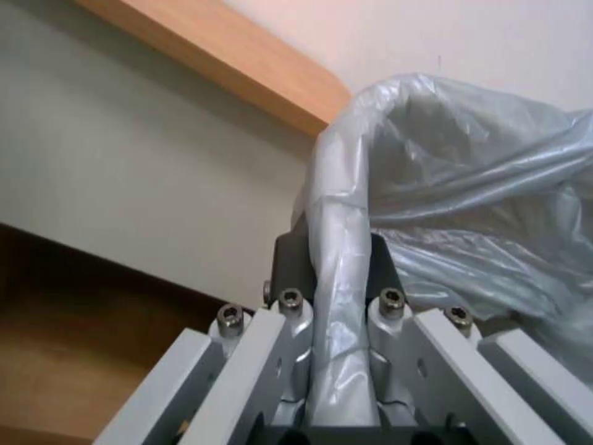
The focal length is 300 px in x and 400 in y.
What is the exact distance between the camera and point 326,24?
19.80 inches

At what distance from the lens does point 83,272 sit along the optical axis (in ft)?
1.604

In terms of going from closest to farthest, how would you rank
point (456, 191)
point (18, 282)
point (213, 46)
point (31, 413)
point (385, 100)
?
point (385, 100), point (456, 191), point (213, 46), point (31, 413), point (18, 282)

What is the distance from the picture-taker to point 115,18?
16.9 centimetres

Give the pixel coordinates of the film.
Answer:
[340,266]

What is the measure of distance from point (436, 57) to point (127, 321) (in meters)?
0.631

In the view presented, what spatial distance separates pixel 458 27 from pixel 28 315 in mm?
758

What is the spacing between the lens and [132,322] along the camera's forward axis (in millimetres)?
474

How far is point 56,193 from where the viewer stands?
0.716ft

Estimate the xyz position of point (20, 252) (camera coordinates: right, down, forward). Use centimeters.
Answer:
(-38.3, 3.5, 41.2)

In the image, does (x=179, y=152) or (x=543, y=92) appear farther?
(x=543, y=92)

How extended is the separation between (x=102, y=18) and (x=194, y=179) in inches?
3.61

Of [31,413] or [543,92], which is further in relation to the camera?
[543,92]

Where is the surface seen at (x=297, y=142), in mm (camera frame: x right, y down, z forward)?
(1, -43, 221)

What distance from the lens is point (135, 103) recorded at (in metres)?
0.200

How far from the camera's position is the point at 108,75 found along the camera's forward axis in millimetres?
192

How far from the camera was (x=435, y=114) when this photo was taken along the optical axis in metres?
0.145

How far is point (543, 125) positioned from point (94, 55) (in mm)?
262
